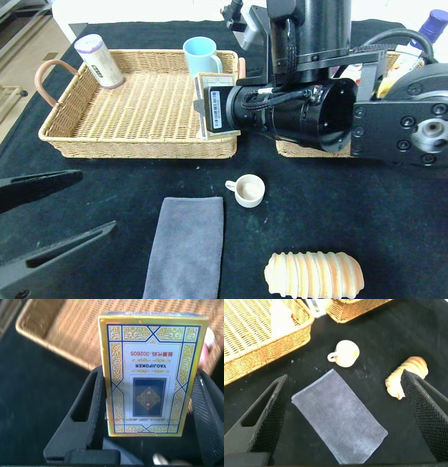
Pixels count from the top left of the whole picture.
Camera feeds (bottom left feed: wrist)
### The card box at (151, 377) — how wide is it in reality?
My estimate is 2.6 in.

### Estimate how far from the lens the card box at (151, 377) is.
Roughly 4.6 in from the viewpoint.

